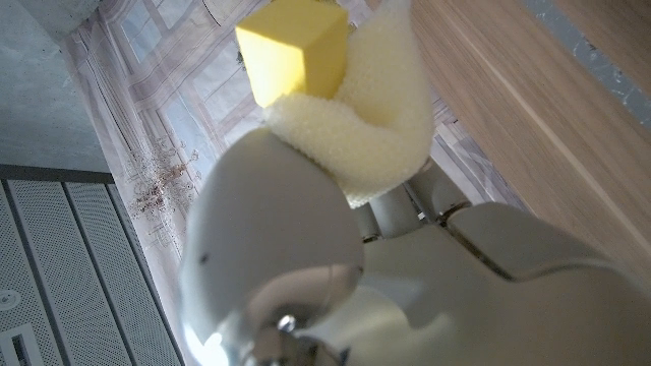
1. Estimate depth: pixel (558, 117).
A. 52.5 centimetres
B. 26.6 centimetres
B
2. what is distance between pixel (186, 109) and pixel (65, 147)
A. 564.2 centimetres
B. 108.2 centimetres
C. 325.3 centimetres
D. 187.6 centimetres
B
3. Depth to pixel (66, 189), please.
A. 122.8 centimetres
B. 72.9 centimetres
A
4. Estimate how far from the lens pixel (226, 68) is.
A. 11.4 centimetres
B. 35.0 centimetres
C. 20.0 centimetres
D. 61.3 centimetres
D
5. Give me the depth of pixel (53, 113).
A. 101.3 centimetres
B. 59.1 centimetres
A
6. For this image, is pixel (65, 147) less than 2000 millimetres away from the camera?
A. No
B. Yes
B
